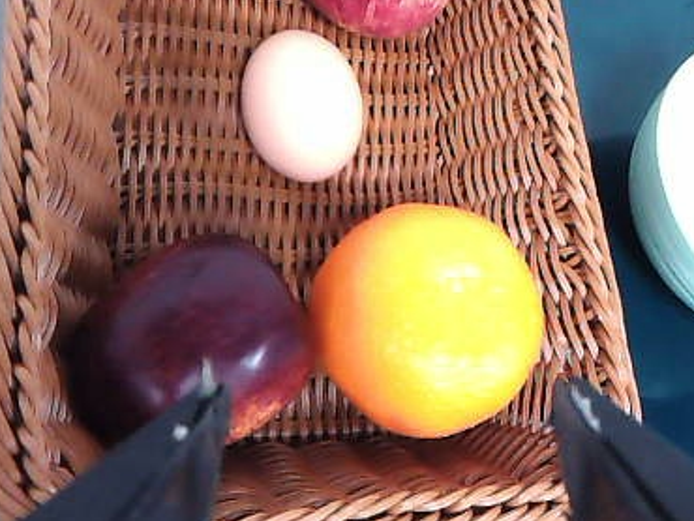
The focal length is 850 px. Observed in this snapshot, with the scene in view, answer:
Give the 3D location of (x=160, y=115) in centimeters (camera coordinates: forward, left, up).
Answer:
(31.6, 6.9, 5.4)

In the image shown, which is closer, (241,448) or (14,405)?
(14,405)

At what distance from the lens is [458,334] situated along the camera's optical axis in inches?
10.18

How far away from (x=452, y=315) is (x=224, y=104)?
129 millimetres

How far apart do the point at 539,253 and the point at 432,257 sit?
0.062 metres

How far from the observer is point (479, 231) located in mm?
277

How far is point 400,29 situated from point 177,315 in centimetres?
15.5

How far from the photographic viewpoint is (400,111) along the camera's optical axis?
0.351 m

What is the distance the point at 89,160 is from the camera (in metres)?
0.281

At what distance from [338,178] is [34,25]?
125mm

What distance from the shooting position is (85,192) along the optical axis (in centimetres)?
27.5

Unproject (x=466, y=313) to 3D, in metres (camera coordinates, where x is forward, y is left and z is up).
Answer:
(0.261, -0.036, -0.016)

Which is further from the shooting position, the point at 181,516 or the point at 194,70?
the point at 194,70

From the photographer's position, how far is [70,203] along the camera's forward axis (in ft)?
0.862

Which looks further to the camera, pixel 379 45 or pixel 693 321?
pixel 693 321

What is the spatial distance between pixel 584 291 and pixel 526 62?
94mm

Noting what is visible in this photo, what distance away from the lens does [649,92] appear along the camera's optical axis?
41.3 centimetres

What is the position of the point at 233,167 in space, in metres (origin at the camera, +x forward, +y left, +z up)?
(0.320, 0.042, 0.035)

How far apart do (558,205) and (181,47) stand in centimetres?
15.6

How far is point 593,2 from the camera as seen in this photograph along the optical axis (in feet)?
1.365

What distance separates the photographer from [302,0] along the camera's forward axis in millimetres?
350

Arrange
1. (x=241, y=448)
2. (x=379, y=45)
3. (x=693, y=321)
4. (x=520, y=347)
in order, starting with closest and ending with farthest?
(x=520, y=347) < (x=241, y=448) < (x=379, y=45) < (x=693, y=321)

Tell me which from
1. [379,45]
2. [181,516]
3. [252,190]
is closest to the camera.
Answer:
[181,516]
